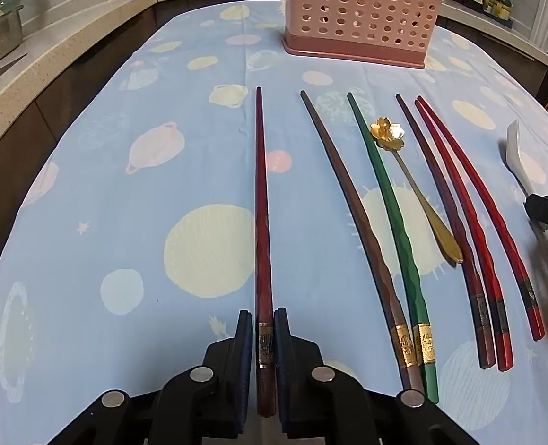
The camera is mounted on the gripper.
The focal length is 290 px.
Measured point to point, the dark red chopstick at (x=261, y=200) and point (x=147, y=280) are 76 mm apart.
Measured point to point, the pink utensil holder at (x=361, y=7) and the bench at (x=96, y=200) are 317 mm apart.
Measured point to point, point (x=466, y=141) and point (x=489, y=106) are 135 mm apart.
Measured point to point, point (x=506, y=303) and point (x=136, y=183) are 242 mm apart.
